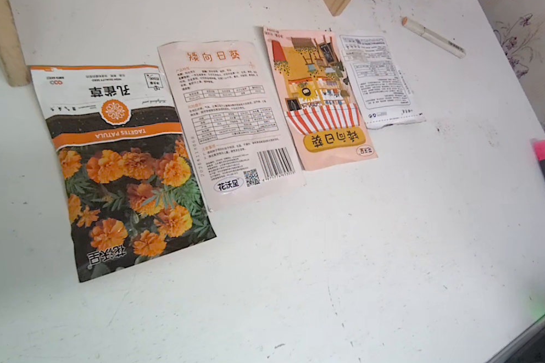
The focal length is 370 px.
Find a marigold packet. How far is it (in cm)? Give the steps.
Location: (132, 188)
Opposite edges: (102, 66), (147, 259)
Size in pixels = √((147 - 102)² + (259 - 66)²) = 198 px
Physical size ≈ 17.4 cm
Depth = focal length · physical size / size in pixels = 370 · 17.4 / 198 = 32.5 cm
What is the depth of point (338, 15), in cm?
52.3
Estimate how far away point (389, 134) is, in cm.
49.0
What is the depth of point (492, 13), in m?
0.801
